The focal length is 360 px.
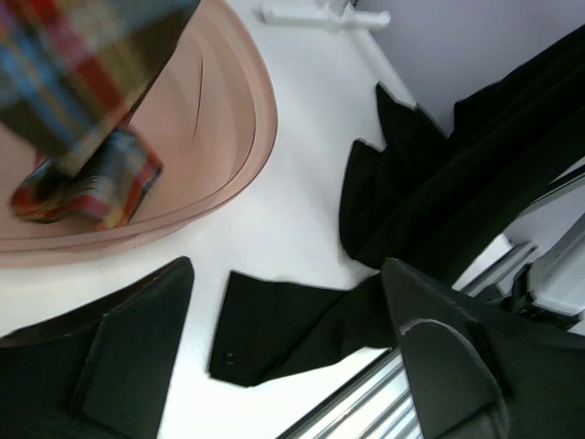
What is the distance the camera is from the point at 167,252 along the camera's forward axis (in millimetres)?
385

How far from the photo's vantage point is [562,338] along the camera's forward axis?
2.71 inches

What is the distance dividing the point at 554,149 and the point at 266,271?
318mm

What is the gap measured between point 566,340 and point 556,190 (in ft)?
1.743

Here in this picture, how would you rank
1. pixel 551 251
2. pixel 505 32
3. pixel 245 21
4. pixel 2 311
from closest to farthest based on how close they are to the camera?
pixel 2 311
pixel 551 251
pixel 245 21
pixel 505 32

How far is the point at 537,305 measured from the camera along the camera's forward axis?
44.4 cm

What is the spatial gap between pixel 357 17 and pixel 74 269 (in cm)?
75.3

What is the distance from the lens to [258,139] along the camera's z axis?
38.5cm

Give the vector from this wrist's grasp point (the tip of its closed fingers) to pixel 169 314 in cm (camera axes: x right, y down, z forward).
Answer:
(-4.1, 1.2, -2.7)

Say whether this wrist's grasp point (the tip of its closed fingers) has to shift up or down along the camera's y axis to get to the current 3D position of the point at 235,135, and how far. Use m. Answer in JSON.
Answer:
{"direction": "up", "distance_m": 0.124}

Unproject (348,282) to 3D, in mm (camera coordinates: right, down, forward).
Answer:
(74, 80, 482)

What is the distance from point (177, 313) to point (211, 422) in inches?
10.23

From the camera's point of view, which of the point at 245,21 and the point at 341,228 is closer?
the point at 341,228

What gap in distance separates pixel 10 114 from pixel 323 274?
0.356 meters

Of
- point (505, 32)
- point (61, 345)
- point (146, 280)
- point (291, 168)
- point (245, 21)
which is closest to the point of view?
point (61, 345)

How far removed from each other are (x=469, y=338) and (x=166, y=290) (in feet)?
0.299

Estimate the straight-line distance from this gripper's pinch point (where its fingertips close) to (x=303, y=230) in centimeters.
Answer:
33.6

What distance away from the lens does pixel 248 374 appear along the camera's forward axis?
1.205 ft

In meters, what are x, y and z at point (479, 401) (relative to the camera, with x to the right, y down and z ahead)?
(0.040, 0.039, 0.076)

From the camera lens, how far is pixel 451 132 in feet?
2.688

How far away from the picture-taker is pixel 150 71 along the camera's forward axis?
239 mm

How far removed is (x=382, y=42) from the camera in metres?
0.884

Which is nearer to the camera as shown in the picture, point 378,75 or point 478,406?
point 478,406

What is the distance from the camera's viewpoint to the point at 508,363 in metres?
0.066

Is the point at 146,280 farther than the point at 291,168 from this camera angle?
No

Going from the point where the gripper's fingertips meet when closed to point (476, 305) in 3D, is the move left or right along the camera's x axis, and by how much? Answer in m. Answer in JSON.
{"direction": "right", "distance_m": 0.051}

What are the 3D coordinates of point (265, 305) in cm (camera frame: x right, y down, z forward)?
(-3.2, 9.5, 40.8)
